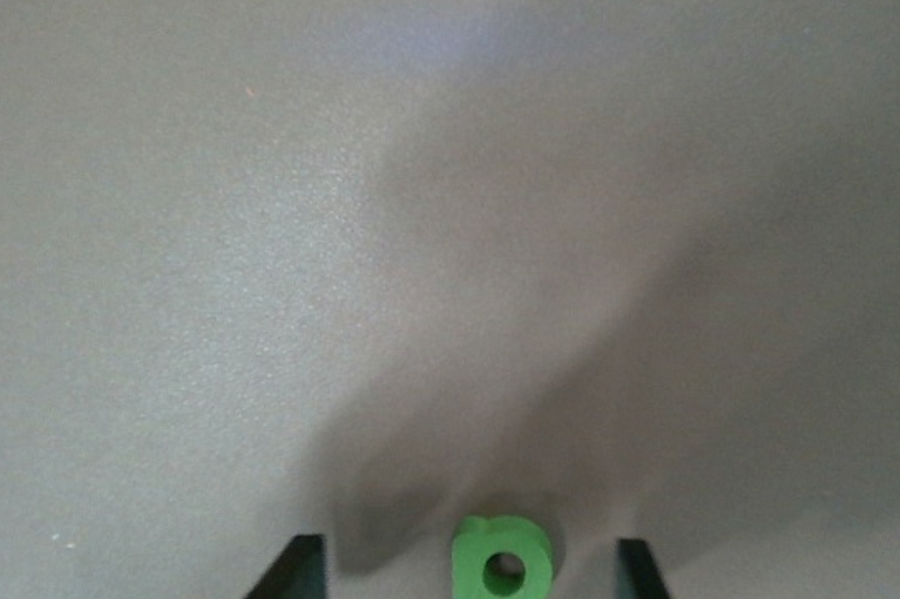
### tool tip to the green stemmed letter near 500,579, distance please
0.3 in

